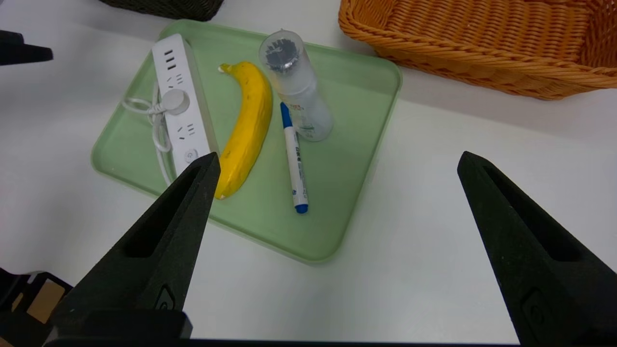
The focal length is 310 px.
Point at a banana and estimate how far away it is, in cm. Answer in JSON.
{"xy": [243, 147], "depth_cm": 36.8}
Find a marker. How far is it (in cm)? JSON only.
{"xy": [296, 172], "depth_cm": 36.5}
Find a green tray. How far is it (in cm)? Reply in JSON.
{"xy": [358, 77], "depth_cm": 40.6}
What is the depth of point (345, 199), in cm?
36.0
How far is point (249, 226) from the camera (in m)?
0.372
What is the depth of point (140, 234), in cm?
8.0
